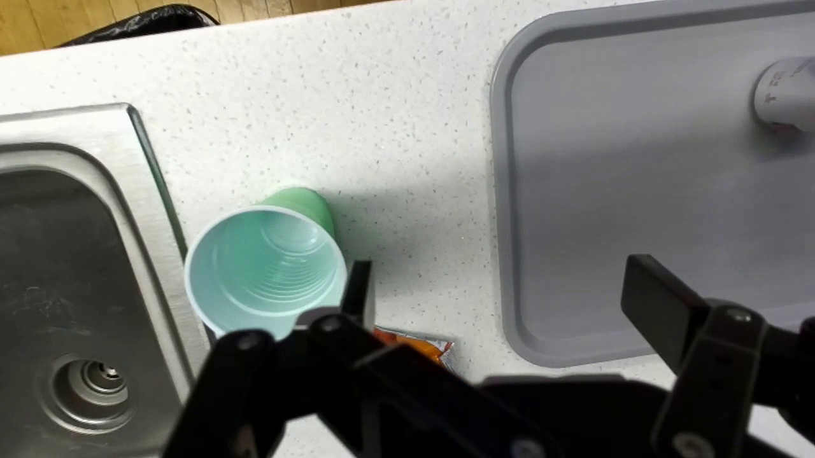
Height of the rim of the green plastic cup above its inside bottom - 11.5 centimetres
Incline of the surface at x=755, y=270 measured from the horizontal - 1 degree
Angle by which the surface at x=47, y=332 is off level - 5 degrees
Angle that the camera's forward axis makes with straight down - 19 degrees
